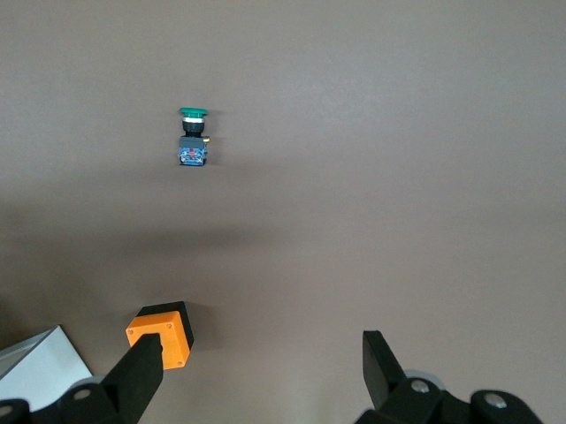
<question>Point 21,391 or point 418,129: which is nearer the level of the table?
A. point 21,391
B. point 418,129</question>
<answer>B</answer>
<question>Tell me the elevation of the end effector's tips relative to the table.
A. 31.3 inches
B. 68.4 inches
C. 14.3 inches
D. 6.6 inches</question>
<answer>C</answer>
